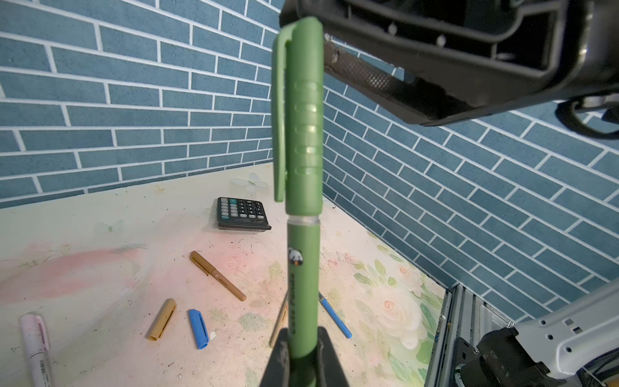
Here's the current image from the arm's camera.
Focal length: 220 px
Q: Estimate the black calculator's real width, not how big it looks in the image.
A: Around 4.6 inches across.
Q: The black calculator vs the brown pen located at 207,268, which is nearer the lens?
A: I'd say the brown pen.
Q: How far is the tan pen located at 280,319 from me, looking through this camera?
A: About 15.5 inches from the camera.
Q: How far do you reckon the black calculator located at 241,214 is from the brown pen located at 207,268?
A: Somewhere around 6.1 inches.
